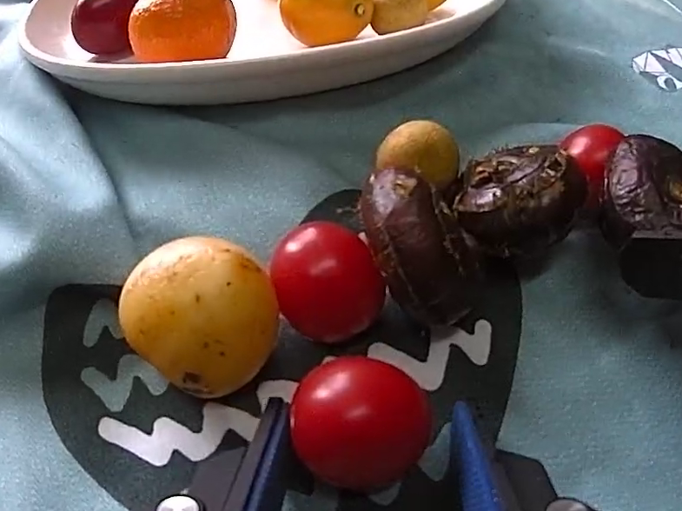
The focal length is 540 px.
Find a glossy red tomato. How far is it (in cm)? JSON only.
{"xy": [362, 421], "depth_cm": 10.3}
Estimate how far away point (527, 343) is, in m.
0.143
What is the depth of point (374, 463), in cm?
10.4
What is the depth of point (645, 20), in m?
0.259
